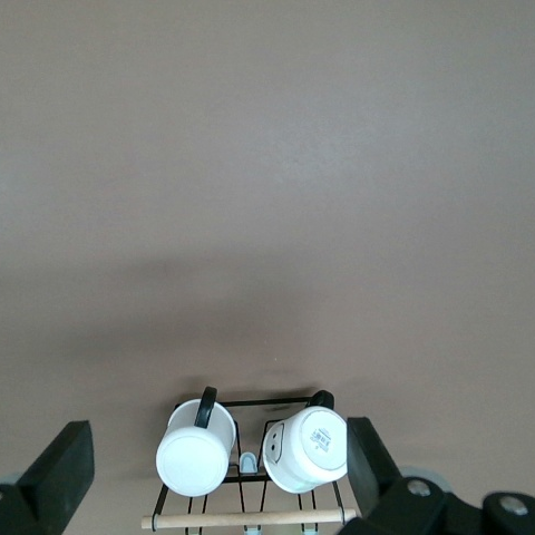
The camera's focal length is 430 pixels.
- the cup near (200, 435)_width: 8.0 centimetres
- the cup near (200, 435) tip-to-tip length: 11.3 centimetres
